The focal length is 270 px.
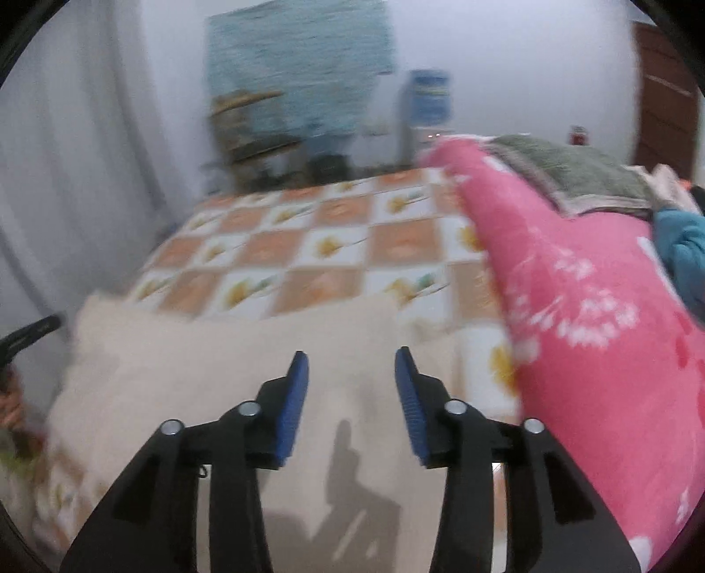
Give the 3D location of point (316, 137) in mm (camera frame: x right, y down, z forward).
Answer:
(-226, -1062, 1641)

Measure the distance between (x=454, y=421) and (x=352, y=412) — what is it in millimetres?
124

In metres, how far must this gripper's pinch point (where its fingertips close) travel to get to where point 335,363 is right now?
0.078

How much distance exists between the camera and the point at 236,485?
4.7 centimetres

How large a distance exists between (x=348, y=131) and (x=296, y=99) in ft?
1.454

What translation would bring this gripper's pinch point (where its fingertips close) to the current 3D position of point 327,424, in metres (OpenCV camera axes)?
(-0.017, 0.057, 0.046)

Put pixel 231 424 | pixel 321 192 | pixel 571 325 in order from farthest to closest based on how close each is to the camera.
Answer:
pixel 321 192 → pixel 571 325 → pixel 231 424

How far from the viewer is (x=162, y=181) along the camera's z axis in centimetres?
140.8

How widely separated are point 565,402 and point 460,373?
3.74 inches

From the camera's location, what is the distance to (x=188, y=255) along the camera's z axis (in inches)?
16.45

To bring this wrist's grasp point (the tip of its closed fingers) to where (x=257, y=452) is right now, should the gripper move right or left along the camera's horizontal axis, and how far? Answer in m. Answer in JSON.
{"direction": "left", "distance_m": 0.026}

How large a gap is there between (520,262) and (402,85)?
1.766m

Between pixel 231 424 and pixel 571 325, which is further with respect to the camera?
pixel 571 325

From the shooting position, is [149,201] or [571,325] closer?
[571,325]

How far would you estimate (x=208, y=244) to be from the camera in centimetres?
43.2

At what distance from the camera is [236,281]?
34.6 cm

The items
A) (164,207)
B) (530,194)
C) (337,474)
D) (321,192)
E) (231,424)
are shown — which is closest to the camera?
(231,424)

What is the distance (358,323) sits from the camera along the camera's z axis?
226 mm

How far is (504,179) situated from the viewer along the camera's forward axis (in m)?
0.384

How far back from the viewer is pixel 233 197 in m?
0.566

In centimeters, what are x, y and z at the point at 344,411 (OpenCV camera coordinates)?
(-0.3, 8.6, 18.0)

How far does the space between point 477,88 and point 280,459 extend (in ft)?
6.455

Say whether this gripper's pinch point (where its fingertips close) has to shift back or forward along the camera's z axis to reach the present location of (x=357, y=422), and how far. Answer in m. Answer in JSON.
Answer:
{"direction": "forward", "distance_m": 0.045}

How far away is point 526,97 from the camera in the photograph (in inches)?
46.17

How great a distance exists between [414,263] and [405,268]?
0.014 meters

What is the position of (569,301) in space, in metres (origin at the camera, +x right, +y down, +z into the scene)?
(0.215, 0.009, 0.200)

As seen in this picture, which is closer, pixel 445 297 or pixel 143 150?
pixel 445 297
